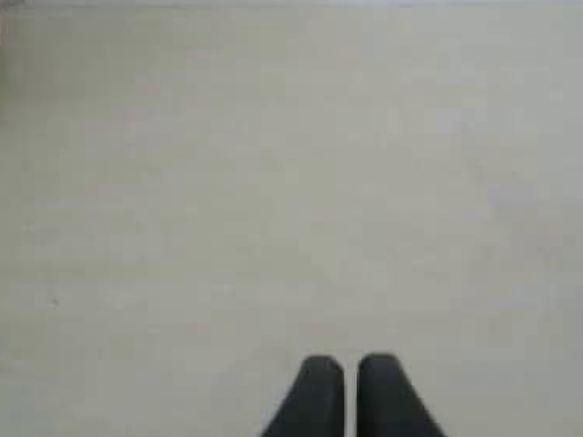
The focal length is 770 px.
**Compare the depth of the surface at (40, 345) and the surface at (203, 219); which is closer to the camera?**
surface at (40, 345)

**The surface at (297, 315) is how far from the camera? Answer in centimetres.**
37.0

**The surface at (560, 334) and the surface at (547, 134): which of them is farther from the lens?**
surface at (547, 134)

**How much distance separates the camera from the surface at (211, 79)? Answer in centimetres.**
56.3

**How far away does the surface at (225, 414) sit from the point where this was shot? Answer in centimetres.**
32.7

**Work out how far the surface at (203, 219) is from the surface at (547, 134). Answer in centimetres.**
23.0

